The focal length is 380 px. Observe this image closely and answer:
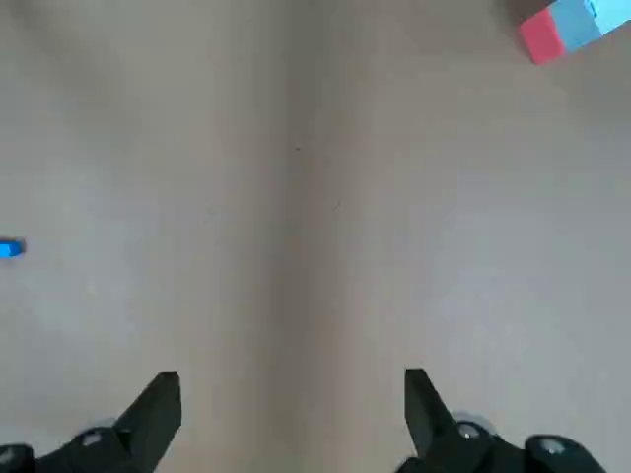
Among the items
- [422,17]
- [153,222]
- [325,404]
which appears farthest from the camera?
[325,404]

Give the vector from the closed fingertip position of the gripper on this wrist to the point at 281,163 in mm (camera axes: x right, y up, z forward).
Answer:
(-43, 163, 397)

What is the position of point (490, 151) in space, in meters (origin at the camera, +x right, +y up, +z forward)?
(0.249, 0.125, 0.545)

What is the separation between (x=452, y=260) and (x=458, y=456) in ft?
1.696

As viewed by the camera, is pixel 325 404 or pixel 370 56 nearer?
pixel 370 56

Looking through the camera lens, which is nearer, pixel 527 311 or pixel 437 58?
pixel 437 58

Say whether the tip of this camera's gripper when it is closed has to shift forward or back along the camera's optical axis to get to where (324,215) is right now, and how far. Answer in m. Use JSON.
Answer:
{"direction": "forward", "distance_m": 0.409}

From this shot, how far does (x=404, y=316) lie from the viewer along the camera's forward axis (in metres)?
0.591

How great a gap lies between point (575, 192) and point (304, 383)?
1.654 feet

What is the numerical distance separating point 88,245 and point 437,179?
0.533m

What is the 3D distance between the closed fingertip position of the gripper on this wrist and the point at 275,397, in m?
0.512

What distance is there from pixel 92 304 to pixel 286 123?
0.414 meters

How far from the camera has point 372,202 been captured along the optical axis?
1.838 feet

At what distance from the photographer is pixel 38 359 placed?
61.2cm

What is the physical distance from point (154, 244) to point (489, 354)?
0.549 meters

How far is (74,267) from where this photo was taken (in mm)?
585

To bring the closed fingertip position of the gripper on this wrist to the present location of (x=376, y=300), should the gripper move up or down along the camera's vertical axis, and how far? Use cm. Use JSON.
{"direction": "down", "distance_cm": 4.0}

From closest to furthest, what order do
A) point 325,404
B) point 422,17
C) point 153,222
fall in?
1. point 422,17
2. point 153,222
3. point 325,404

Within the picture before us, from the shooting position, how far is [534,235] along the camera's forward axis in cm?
56.6

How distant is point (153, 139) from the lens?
0.548 meters

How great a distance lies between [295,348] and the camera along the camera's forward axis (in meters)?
0.604

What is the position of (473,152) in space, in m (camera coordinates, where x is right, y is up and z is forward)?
(0.225, 0.123, 0.545)

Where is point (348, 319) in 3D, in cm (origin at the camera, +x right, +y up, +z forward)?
(4.9, -12.7, 59.3)

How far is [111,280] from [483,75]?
62.6 cm

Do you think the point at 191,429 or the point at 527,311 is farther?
the point at 191,429

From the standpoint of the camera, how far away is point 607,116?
1.757ft

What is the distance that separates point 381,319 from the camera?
592 millimetres
